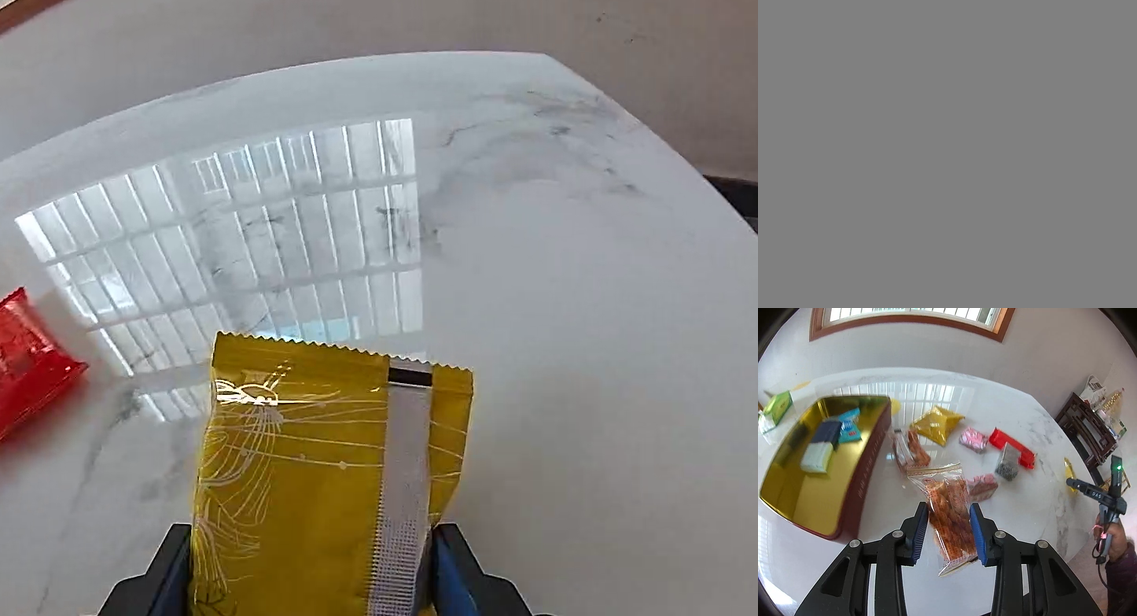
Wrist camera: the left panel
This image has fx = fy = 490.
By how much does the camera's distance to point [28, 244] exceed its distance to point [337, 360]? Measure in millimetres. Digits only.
173

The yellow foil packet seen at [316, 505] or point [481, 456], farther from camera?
point [481, 456]

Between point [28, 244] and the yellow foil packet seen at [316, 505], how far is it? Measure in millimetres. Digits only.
322

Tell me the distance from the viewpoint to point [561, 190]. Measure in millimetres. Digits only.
255

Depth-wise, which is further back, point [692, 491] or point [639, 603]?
point [692, 491]

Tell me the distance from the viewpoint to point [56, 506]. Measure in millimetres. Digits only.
134

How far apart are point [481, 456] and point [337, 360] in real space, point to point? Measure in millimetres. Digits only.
60

